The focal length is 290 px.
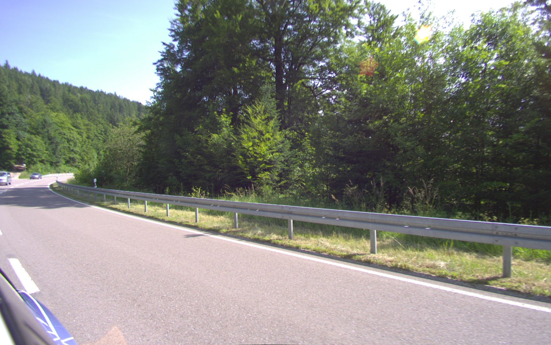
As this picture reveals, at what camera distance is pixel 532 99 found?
28.1ft

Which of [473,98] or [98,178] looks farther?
[98,178]

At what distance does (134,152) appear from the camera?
5564 cm

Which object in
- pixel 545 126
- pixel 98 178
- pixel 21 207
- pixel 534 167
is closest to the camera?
pixel 545 126

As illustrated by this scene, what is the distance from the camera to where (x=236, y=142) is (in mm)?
15737

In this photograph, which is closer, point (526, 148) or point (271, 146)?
point (526, 148)

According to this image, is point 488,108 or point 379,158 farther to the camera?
point 379,158

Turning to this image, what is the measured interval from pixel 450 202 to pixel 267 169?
8.69 metres

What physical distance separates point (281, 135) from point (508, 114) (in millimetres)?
8784

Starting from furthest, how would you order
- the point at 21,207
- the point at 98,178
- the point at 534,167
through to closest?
1. the point at 98,178
2. the point at 21,207
3. the point at 534,167

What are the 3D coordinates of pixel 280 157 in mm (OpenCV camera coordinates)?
(503, -711, 14866)

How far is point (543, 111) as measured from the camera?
7.78 meters

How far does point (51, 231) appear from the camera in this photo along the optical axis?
7.94m

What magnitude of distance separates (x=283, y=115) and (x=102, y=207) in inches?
518

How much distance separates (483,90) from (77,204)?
1900cm

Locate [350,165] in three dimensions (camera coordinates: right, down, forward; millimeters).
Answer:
(3522, -253, 12710)

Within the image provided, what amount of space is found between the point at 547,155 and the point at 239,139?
12.4 m

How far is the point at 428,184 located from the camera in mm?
9288

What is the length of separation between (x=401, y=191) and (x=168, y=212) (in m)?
9.95

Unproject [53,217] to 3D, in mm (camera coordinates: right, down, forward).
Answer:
(-8190, 1669, 10779)

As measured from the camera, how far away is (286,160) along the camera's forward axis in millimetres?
16718

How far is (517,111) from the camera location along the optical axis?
8.62 metres

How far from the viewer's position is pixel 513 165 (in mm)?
8922
